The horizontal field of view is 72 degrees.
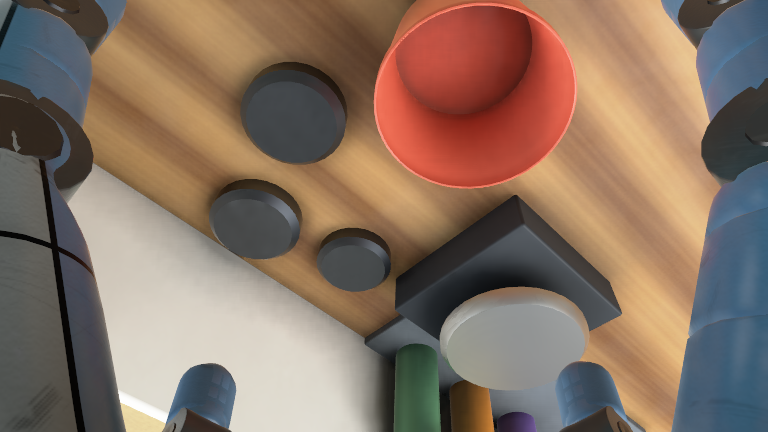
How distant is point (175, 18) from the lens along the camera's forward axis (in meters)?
0.281

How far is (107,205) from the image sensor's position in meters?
0.327

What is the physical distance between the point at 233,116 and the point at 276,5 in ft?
0.238

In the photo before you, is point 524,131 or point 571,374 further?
point 524,131

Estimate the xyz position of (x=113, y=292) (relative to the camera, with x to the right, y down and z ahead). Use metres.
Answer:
(-0.151, 0.043, 0.297)

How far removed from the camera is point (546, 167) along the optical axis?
32.7 centimetres

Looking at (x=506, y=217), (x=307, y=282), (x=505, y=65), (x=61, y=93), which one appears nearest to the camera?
(x=61, y=93)

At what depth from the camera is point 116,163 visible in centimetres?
33.9

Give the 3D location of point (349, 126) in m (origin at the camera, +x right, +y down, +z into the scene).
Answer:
(-0.020, -0.053, 0.316)

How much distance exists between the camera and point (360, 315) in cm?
41.8

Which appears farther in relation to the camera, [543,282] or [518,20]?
[543,282]

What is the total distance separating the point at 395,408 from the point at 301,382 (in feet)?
0.255

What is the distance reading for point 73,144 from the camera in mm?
67

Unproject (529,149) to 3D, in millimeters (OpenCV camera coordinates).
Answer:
(71, -32, 259)

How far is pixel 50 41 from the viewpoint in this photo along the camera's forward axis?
75 millimetres

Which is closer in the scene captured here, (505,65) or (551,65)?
(551,65)

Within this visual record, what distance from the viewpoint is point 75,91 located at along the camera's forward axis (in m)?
0.075

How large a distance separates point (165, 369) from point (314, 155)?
14.5cm

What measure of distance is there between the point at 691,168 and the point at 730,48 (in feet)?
0.940

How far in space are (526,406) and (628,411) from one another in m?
0.097

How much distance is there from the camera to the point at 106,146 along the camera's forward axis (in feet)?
1.088

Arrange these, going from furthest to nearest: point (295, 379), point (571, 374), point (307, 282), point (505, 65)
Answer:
point (307, 282)
point (295, 379)
point (505, 65)
point (571, 374)

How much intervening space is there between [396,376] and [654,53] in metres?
0.281
